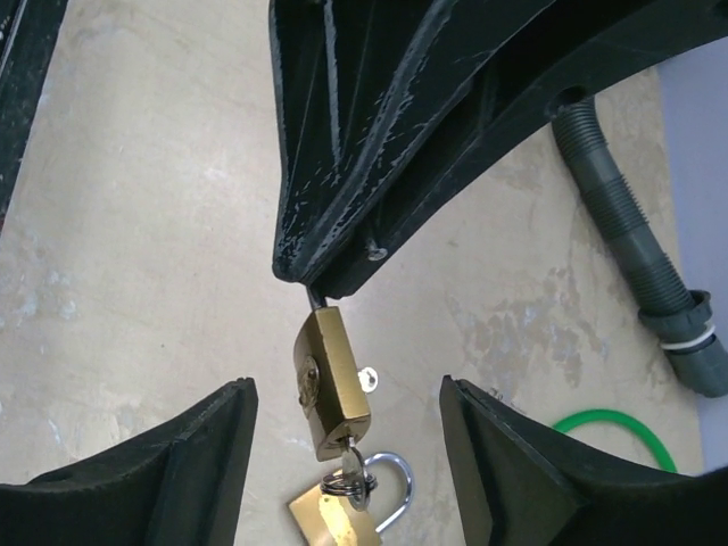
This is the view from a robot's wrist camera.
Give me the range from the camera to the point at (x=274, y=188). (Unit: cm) 43.3 centimetres
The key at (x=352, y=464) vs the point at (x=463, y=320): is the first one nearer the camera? yes
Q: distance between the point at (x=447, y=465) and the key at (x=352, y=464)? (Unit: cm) 33.0 centimetres
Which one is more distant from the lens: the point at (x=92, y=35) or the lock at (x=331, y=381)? the point at (x=92, y=35)
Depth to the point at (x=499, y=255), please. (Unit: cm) 51.2 centimetres
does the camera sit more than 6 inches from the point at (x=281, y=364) yes
